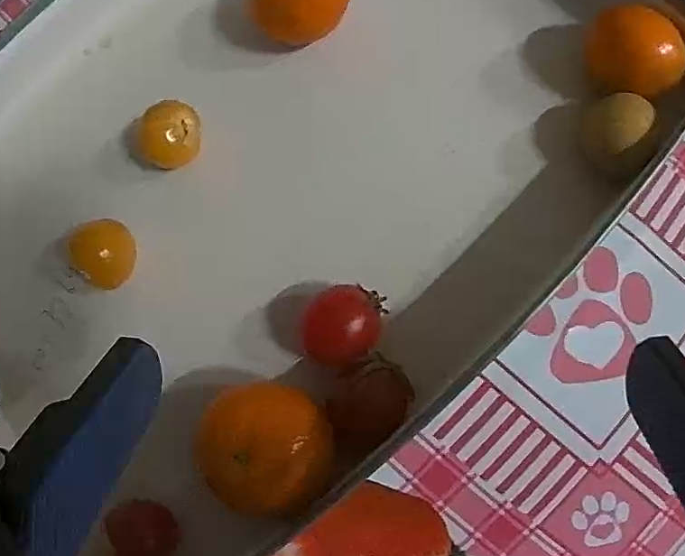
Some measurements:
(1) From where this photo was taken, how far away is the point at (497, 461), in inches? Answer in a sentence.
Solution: Looking through the camera, the point at (497, 461) is about 6.4 inches away.
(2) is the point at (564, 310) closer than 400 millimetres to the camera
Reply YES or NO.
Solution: YES
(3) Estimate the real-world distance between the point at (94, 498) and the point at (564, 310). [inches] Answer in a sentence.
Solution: In the real scene, the point at (94, 498) and the point at (564, 310) are separated by 5.7 inches, point to point.
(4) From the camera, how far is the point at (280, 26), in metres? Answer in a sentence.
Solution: The point at (280, 26) has a depth from the camera of 0.178 metres.
